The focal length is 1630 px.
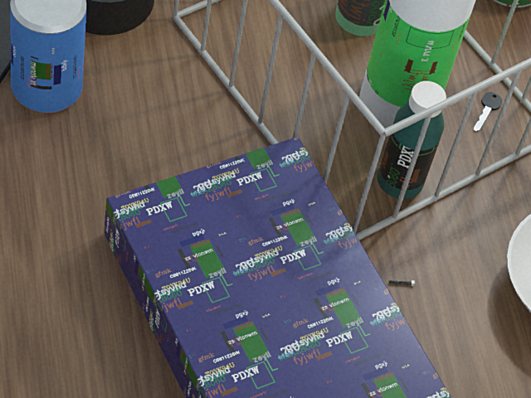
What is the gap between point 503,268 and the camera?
1.47 m

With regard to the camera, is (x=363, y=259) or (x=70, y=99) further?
(x=70, y=99)

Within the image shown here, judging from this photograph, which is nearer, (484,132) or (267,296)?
(267,296)

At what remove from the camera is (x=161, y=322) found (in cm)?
135.0

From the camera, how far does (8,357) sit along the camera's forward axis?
4.445ft

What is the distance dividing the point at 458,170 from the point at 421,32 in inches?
6.45

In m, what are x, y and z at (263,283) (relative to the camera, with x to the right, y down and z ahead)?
(-0.002, 0.070, 1.360)

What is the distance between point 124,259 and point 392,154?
0.849ft

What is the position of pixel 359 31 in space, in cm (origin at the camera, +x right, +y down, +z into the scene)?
(9.2, -16.5, 159.6)

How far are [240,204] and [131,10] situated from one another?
256mm

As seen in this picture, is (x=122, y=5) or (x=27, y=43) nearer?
(x=27, y=43)

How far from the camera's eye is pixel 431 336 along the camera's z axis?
4.650 feet

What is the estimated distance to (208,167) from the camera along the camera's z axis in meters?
1.42

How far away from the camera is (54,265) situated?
141.0cm

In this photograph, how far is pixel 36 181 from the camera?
1.46 meters

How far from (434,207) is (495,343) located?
0.483 ft

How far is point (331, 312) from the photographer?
135.2 cm

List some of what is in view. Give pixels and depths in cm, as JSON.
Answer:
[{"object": "bottle", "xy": [408, 142], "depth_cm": 142.8}, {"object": "can", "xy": [47, 52], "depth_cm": 142.5}]
